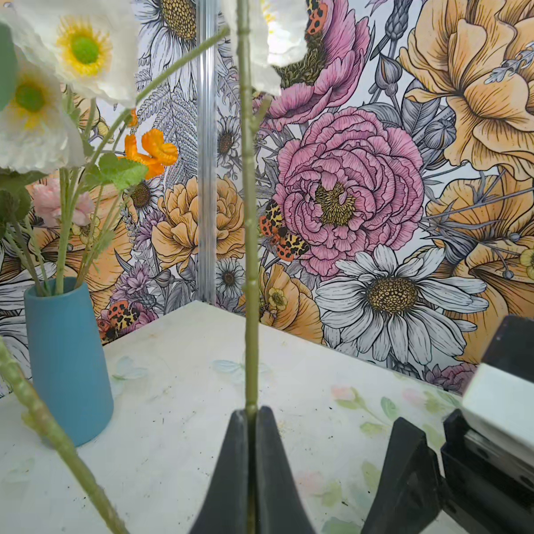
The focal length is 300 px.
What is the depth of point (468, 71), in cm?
52.1
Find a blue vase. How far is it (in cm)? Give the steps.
Location: (65, 347)
Edges: (51, 295), (85, 442)
Size in the image = sqrt((85 - 51)**2 + (442 - 295)**2) = 151 px
Physical size ~ 21.0 cm
Distance from the camera = focal length * physical size / size in the image = 300 * 21.0 / 151 = 41.7 cm
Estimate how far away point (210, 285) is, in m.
0.941
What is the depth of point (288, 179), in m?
0.741
